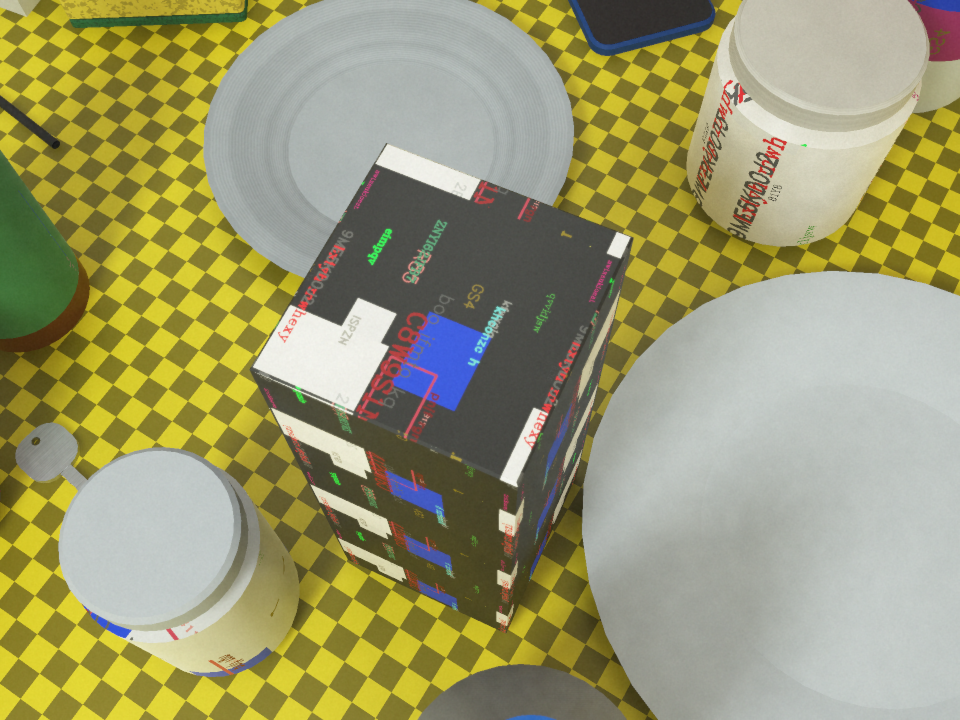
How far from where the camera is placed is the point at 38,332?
479mm

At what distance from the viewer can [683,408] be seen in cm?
46.3

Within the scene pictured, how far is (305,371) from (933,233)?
1.215ft

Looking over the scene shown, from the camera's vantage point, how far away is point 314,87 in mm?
546

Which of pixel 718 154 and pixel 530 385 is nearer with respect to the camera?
pixel 530 385

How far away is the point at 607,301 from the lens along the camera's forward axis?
0.917 feet

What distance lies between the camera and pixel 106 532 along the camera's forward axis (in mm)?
342

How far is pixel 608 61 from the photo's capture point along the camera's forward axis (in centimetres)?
55.7

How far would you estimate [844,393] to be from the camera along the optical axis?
18.60 inches

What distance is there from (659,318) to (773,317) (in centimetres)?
5.2

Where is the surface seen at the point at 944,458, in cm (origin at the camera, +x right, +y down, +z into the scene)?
(20.5, 4.3, 45.9)

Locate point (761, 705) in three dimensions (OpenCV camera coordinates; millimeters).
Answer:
(111, 136, 411)

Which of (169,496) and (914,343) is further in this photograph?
(914,343)

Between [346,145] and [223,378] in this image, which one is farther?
[346,145]

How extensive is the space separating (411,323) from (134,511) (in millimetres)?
137

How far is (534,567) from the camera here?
17.17 inches

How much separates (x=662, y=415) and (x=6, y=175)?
0.290 meters

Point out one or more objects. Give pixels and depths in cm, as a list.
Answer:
- jar [179, 562]: 33.8 cm
- key [50, 455]: 46.5 cm
